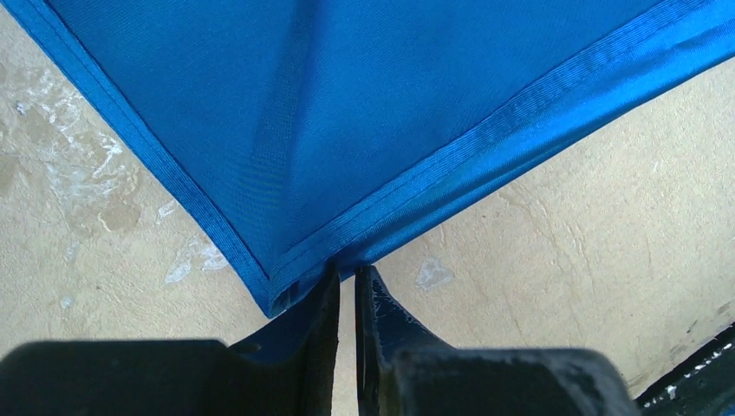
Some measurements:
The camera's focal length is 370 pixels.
**The spot at pixel (506, 303) is it farther from camera than the spot at pixel (336, 204)?
[A] Yes [B] No**
A

**Estimate depth: the spot at pixel (674, 36).
[A] 13 centimeters [B] 23 centimeters**
A

**How far away does the spot at pixel (445, 284) sit from the point where this was shot?
[A] 17 centimeters [B] 30 centimeters**
A

**How far away from the viewer does the spot at pixel (73, 94) sit?
[A] 6 centimeters [B] 12 centimeters [C] 3 centimeters**
B

